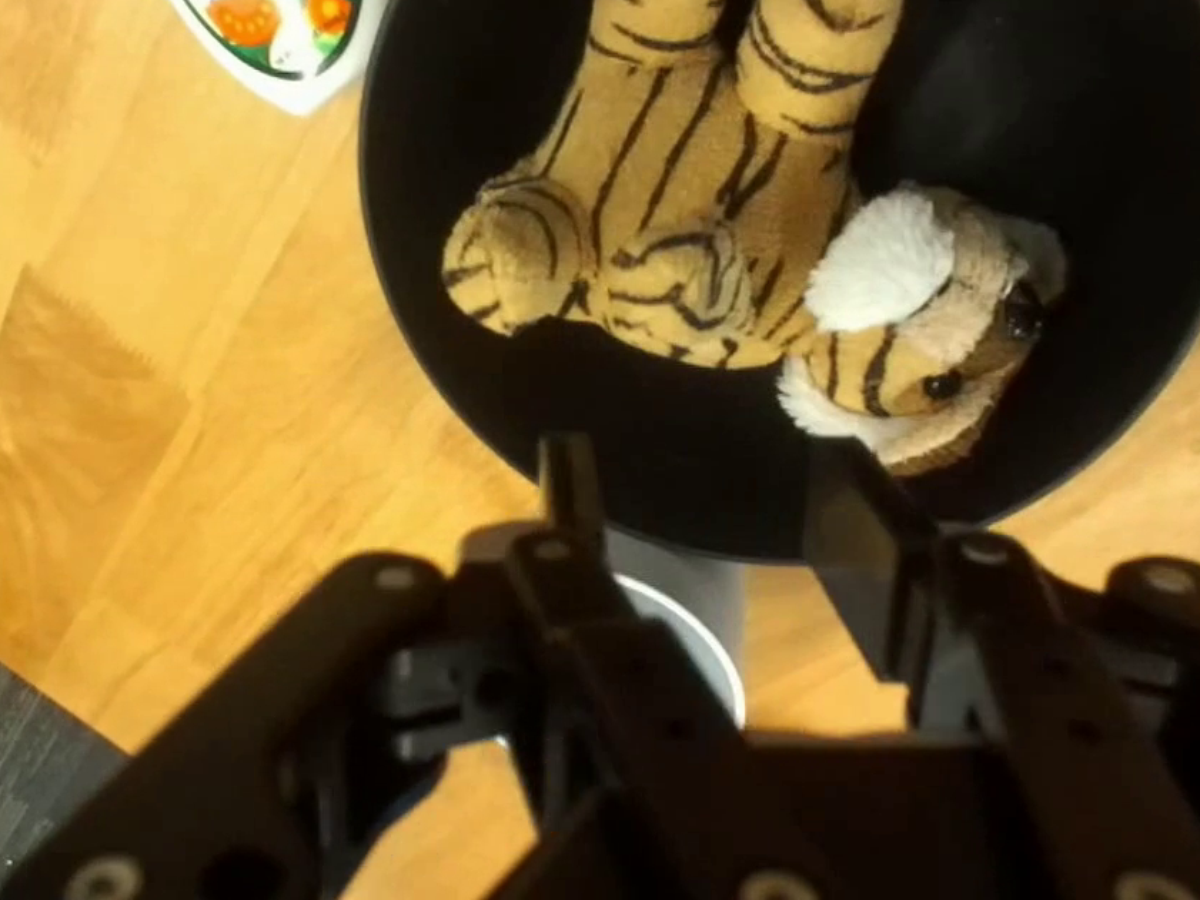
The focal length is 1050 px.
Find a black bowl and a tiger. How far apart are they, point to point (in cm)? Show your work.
Black bowl: at (1053, 103), depth ≈ 22.5 cm
Tiger: at (672, 227), depth ≈ 22.3 cm
Offset across the image ≈ 8.6 cm
Depth offset = 22.5 - 22.3 = 0.2 cm
Distance = √(offset across the image² + depth offset²) = √(8.6² + 0.2²) = 8.6 cm
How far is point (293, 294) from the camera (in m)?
0.342
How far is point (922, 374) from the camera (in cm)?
22.0
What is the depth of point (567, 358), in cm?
27.6
